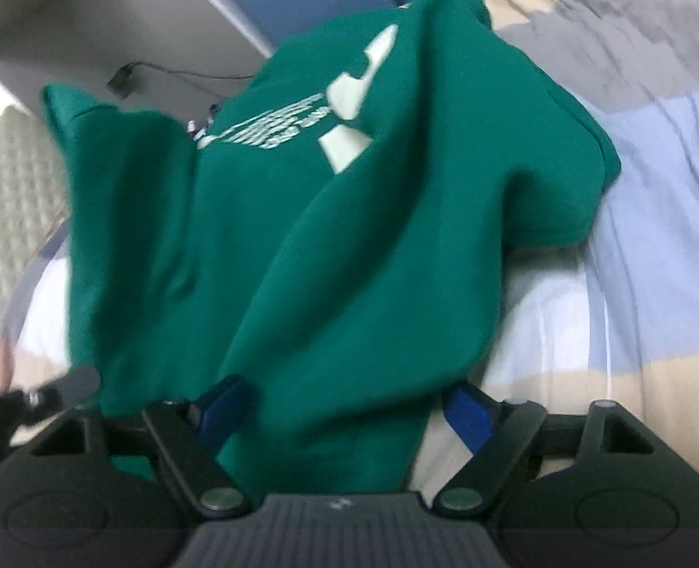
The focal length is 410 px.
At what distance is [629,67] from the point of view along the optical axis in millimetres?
210

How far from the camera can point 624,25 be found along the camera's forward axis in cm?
21.7

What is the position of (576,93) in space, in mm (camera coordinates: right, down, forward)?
(157, -131, 227)

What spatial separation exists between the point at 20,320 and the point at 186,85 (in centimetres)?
111.5

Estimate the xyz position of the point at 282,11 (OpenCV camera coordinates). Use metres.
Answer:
(-0.220, -0.910, 1.127)

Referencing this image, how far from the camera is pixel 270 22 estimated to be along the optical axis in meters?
1.16

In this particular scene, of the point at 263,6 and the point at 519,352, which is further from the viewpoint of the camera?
the point at 263,6

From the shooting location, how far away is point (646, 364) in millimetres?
126

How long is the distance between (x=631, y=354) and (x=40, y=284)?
86.0 cm

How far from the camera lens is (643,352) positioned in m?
0.13

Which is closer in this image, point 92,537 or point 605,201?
point 92,537

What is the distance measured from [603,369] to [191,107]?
5.291ft

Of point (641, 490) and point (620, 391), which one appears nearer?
point (641, 490)

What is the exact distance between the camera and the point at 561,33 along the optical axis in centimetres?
25.7

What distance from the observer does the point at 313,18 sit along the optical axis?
113.8 centimetres

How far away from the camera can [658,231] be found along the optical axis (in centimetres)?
14.5

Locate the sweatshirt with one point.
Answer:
[336,218]

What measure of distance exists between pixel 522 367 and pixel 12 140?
3.938ft
